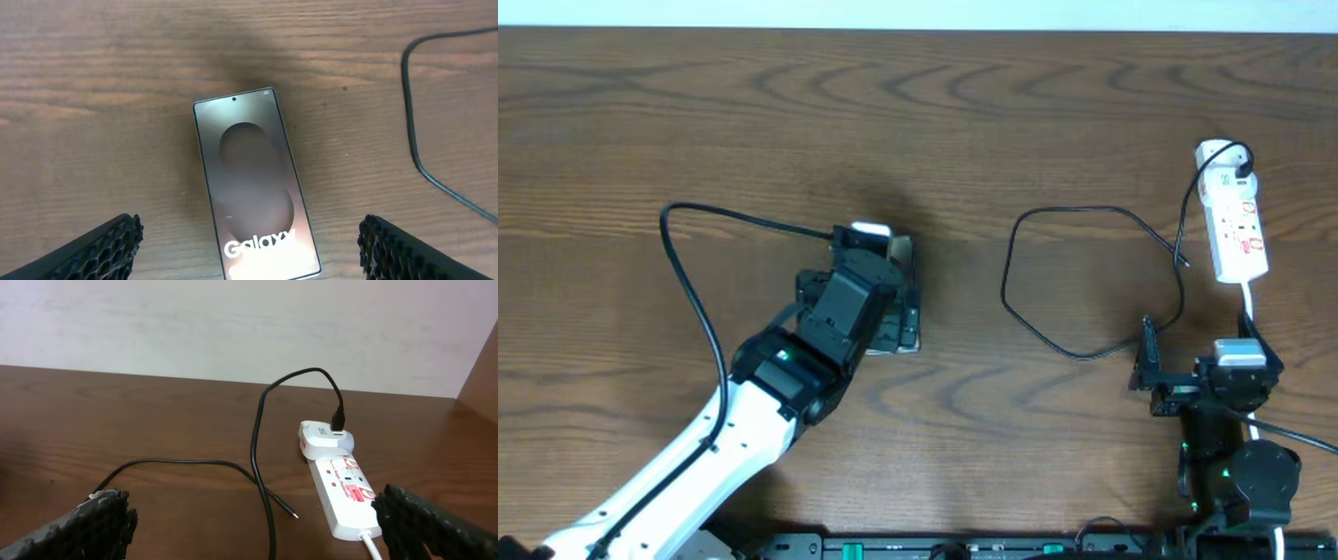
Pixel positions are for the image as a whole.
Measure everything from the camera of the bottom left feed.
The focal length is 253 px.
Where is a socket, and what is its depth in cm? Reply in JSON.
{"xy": [346, 491], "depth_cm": 29.3}
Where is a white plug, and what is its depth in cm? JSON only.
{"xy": [323, 440], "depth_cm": 33.3}
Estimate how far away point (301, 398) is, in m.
0.548
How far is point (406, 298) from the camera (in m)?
0.524
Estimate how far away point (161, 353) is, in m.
0.567
